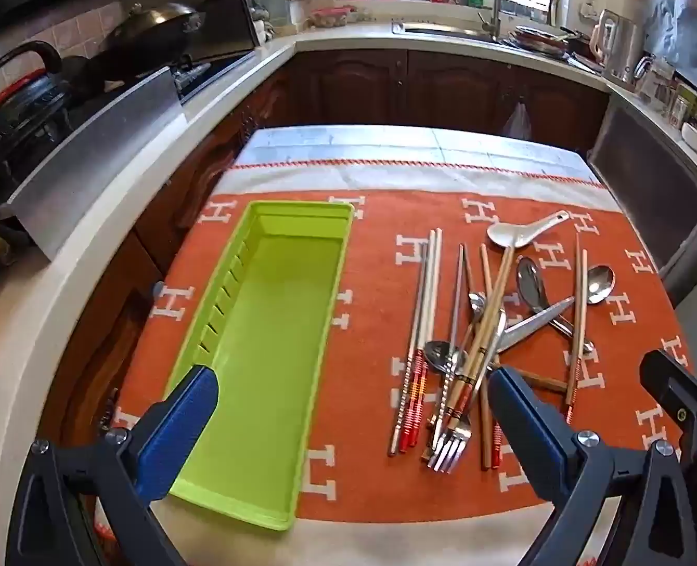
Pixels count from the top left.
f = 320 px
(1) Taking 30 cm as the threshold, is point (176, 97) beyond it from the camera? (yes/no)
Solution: Yes
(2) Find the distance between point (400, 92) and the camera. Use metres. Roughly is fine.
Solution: Around 0.89 m.
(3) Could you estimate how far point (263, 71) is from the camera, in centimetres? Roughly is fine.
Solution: Its depth is about 60 cm.
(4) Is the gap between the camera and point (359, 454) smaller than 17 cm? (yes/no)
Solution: No
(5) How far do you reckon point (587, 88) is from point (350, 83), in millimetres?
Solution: About 831 mm apart.
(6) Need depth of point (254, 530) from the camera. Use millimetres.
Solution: Roughly 182 mm from the viewpoint.
